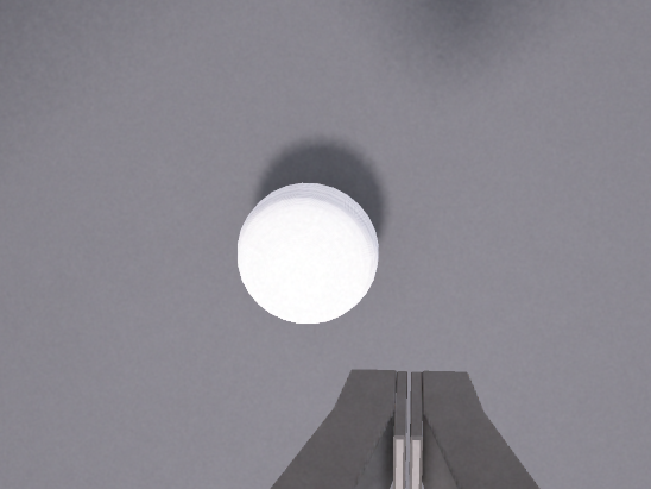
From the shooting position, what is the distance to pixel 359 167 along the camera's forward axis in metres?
0.315

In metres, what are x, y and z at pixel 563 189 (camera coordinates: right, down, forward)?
(0.102, -0.023, 0.307)

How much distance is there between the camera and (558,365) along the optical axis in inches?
13.00

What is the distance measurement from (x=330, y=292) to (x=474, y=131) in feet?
0.308

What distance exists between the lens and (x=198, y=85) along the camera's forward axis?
12.32 inches

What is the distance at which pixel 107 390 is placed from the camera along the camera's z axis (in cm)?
36.0

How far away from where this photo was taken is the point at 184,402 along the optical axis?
1.173 ft

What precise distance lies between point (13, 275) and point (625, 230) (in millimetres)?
275

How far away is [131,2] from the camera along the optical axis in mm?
307

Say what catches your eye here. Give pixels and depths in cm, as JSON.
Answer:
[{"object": "ball", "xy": [308, 252], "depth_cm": 27.0}]

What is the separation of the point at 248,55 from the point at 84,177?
3.59 inches

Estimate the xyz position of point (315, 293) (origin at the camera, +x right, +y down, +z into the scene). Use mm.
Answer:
(-4, 18, 274)

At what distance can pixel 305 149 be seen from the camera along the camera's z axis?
1.035ft

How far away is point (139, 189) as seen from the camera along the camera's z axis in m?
0.329
